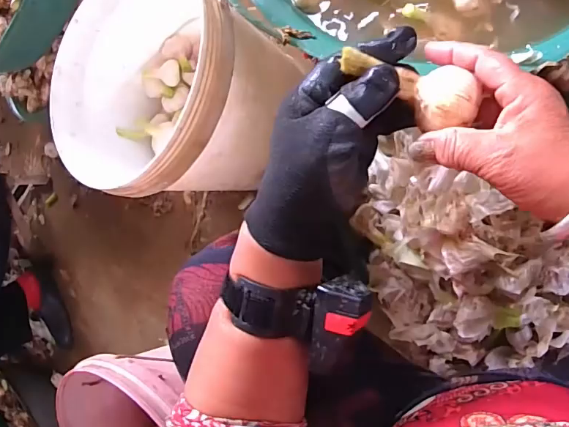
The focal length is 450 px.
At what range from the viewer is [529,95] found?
0.216 m

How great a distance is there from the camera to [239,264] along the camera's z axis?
29.8cm

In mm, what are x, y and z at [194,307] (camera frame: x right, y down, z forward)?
(-77, 78, 365)

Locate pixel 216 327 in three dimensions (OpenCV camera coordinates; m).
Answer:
(-0.051, 0.080, 0.309)

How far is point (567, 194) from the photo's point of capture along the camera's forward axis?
8.06 inches

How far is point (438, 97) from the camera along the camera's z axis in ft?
0.826

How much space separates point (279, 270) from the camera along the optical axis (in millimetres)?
290

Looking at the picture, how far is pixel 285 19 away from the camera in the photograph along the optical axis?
1.433 ft

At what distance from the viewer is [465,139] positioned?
23.6cm

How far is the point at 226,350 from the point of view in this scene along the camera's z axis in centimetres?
29.9

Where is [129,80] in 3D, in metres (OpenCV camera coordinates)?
(-0.279, -0.209, 0.727)

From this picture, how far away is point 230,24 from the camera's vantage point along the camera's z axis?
49.8 cm
